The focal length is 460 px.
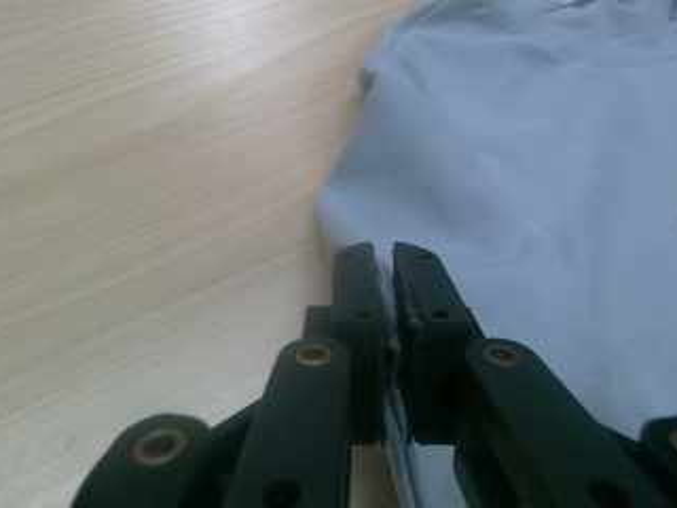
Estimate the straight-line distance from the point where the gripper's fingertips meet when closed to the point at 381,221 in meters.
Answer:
0.058

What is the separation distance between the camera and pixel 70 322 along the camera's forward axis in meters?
0.138

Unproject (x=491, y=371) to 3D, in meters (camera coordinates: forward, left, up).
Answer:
(0.069, -0.023, -0.018)

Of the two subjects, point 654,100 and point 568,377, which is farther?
point 654,100

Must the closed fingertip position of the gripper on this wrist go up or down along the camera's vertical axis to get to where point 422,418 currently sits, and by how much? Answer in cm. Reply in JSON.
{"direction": "down", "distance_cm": 2.1}

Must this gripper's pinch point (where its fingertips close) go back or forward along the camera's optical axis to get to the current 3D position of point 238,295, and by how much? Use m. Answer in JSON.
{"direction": "forward", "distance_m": 0.035}

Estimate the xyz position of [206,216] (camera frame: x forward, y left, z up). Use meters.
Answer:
(0.160, 0.046, 0.013)

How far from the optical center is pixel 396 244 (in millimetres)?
120

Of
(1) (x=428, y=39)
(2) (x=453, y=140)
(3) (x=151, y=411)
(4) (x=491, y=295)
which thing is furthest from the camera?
(1) (x=428, y=39)

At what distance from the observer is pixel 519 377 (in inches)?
2.66

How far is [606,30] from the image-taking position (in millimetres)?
235

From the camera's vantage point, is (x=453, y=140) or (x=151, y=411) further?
(x=453, y=140)

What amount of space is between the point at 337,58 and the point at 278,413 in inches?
7.15

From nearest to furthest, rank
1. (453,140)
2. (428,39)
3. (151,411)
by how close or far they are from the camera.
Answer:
(151,411) < (453,140) < (428,39)

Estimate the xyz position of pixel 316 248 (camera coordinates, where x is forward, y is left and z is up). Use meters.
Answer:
(0.161, 0.008, 0.002)

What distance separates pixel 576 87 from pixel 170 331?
205mm

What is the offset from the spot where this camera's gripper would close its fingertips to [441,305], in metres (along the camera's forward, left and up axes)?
(-0.031, -0.009, -0.002)

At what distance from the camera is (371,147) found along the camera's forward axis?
17.3 centimetres

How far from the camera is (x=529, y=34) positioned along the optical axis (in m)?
0.222

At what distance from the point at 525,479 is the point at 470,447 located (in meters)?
0.021

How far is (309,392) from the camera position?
0.065 m

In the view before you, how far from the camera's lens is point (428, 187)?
17.0 centimetres

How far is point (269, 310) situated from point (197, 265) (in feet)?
0.093

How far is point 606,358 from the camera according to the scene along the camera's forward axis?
148mm

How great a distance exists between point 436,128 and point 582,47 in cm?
11.0

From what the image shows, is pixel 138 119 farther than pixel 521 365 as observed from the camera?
Yes

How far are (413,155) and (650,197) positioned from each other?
103mm
